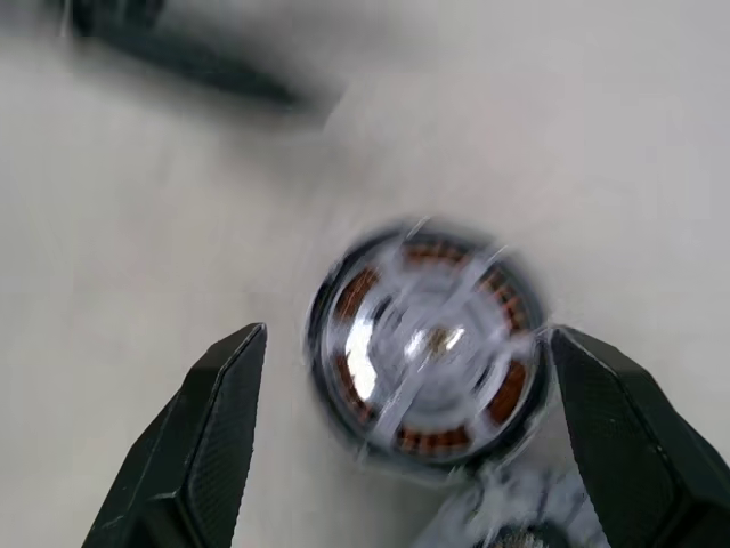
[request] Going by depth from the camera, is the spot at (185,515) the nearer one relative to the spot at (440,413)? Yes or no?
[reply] yes
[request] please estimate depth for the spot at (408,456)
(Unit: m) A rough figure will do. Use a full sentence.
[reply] Seen from the camera, the spot at (408,456) lies at a depth of 0.13 m.
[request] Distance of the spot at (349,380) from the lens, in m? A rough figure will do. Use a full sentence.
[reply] In camera coordinates, the spot at (349,380) has a depth of 0.14 m.
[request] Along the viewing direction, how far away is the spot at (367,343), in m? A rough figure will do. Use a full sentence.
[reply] The distance between the lens and the spot at (367,343) is 0.14 m.
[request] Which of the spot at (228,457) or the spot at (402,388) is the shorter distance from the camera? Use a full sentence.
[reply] Comparing the spot at (228,457) and the spot at (402,388), the smaller distance from the camera belongs to the spot at (228,457).
